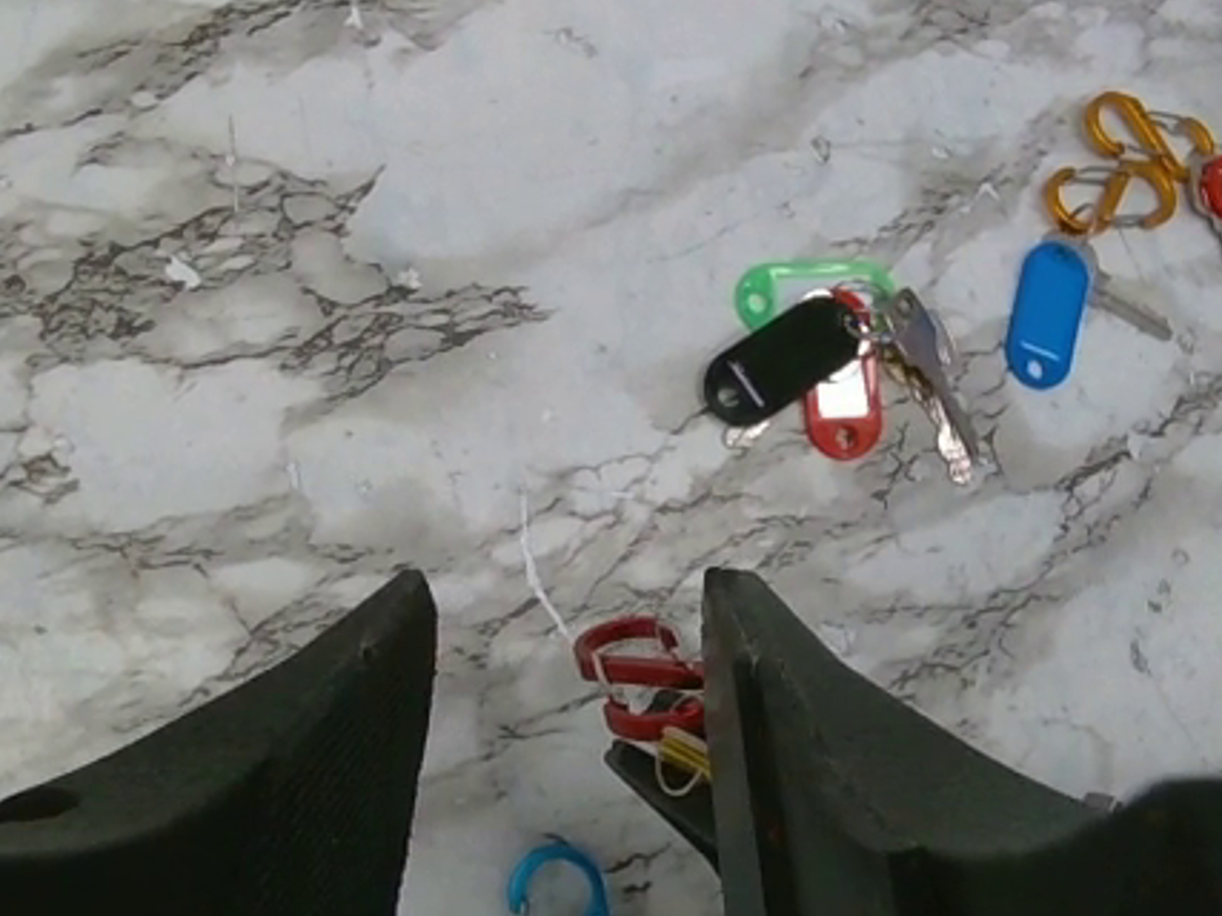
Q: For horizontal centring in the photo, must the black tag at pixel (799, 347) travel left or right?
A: left
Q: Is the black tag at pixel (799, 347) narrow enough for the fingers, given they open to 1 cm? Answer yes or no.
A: no
